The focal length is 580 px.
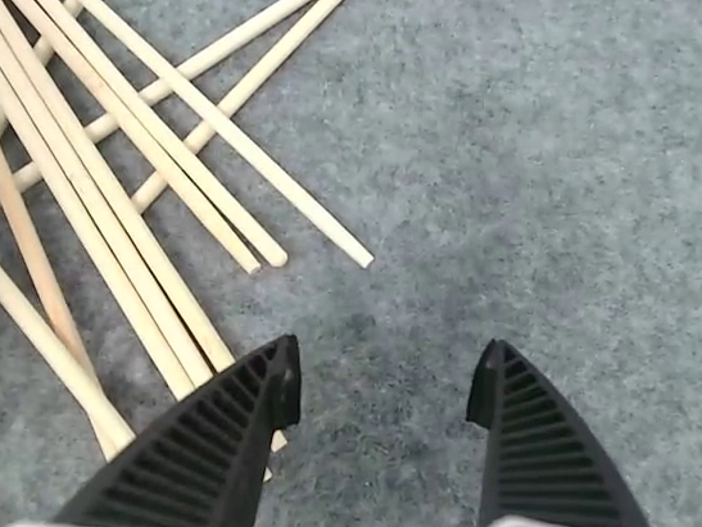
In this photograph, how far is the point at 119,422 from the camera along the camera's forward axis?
148 mm

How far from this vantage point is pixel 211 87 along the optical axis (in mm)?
191

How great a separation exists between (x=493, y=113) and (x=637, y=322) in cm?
8.1

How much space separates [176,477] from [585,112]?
0.575 feet

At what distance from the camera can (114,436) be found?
146mm

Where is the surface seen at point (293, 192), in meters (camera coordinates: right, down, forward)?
(-0.018, -0.022, 0.177)

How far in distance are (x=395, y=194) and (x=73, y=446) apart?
0.12m

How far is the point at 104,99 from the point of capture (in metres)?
0.18

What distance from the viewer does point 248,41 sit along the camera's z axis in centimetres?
19.7

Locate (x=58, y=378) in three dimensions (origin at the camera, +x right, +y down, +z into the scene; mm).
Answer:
(-79, 31, 156)

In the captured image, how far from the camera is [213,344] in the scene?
159 mm

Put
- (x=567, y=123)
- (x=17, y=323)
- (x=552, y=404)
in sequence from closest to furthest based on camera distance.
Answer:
(x=552, y=404), (x=17, y=323), (x=567, y=123)

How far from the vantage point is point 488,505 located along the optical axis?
87 millimetres

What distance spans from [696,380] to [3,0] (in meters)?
0.25

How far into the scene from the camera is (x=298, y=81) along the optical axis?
19.4cm

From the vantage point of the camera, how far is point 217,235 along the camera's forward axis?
0.17 m

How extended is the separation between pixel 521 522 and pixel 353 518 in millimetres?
85

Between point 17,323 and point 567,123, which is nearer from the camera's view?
point 17,323

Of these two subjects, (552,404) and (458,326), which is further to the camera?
(458,326)

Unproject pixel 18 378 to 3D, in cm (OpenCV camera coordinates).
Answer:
(-9.0, 3.1, 15.6)

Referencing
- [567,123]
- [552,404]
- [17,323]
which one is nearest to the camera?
[552,404]

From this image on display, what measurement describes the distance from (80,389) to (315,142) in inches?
3.93

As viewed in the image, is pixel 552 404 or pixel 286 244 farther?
pixel 286 244
